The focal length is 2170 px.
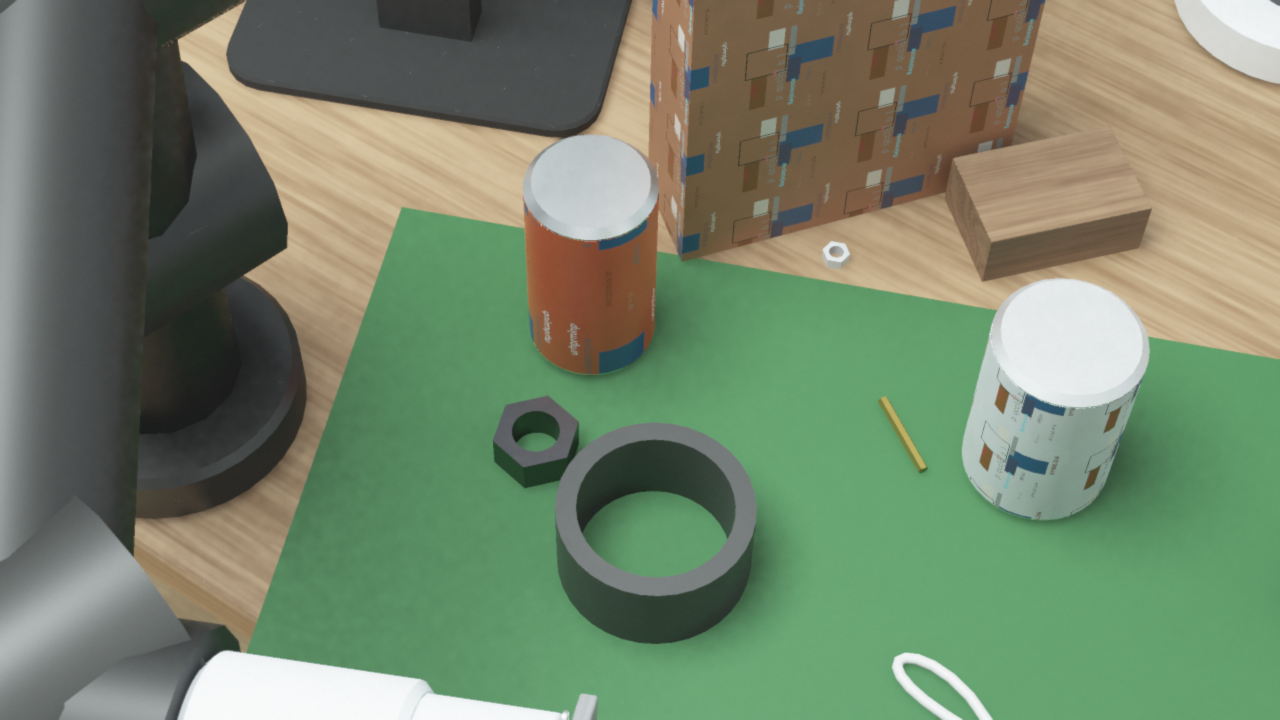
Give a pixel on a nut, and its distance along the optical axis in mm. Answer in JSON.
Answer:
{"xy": [837, 250], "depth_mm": 1178}

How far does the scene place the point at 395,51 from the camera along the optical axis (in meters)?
1.247

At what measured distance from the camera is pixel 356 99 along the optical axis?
1.229m

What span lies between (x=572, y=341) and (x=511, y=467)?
0.236ft

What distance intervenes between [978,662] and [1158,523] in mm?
124

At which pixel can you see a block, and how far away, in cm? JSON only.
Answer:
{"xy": [1046, 203], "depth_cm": 115.7}

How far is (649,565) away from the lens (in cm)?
106.7

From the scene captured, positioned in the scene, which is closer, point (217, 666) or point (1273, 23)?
point (217, 666)

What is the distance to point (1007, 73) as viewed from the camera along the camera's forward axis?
3.725 feet

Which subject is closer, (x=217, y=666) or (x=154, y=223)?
(x=217, y=666)

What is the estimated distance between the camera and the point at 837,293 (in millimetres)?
1164

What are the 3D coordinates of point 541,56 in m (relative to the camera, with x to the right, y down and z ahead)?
(-0.057, -0.174, 1.246)

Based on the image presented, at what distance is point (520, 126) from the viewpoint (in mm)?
1219

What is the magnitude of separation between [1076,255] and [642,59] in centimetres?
27.6

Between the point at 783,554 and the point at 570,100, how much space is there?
309 mm

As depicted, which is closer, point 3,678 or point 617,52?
point 3,678

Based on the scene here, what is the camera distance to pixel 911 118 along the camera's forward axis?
1.139m

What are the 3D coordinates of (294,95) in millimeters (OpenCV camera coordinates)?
(-197, -151, 1237)

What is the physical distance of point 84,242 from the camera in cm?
75.0
